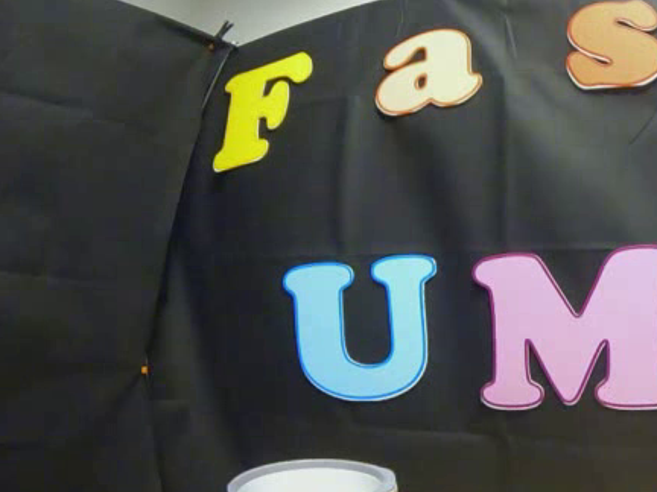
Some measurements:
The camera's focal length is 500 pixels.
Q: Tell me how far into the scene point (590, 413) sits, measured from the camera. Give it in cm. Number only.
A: 48.4
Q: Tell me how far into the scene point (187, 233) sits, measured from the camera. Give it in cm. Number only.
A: 93.8
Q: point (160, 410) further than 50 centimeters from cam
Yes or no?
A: yes
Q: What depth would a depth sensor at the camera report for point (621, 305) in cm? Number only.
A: 47.7
